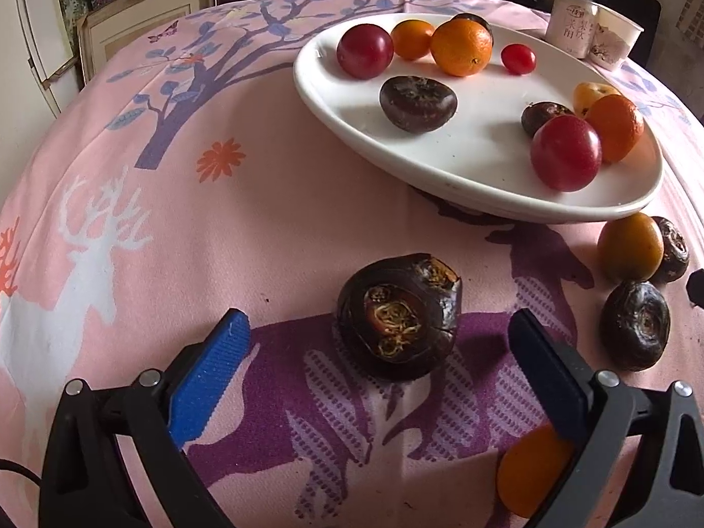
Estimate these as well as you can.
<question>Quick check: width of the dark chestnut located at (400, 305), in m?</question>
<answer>roughly 0.040 m</answer>
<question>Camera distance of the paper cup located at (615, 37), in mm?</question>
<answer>roughly 263 mm</answer>
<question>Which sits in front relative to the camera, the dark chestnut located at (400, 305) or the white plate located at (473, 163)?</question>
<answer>the dark chestnut</answer>
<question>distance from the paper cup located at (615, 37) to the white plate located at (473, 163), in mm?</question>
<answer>roughly 354 mm</answer>
